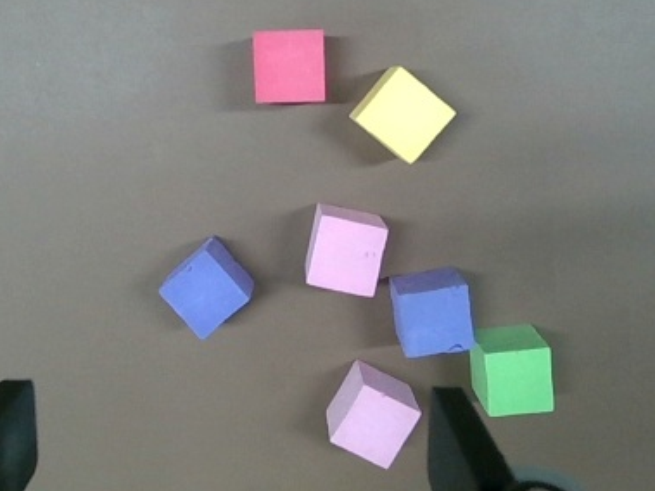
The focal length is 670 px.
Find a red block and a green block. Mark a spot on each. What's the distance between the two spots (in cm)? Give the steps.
Red block: pixel (287, 56), depth ≈ 56.5 cm
Green block: pixel (508, 358), depth ≈ 59.4 cm
Gap in the image plane ≈ 32.9 cm
Depth gap = 59.4 − 56.5 = 2.9 cm
Distance = √(gap in the image plane² + depth gap²) = √(32.9² + 2.9²) = 33.0 cm
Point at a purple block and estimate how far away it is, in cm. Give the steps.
Pixel: (375, 410)
Edges: (335, 396), (409, 433)
Size in pixels = √((409 − 335)² + (433 − 396)²) = 83 px
Physical size ≈ 7.6 cm
Distance = focal length × physical size / size in pixels = 670 × 7.6 / 83 = 61.3 cm
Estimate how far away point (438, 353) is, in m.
0.653
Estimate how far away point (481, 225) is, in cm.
64.1
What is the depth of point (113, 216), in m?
0.647
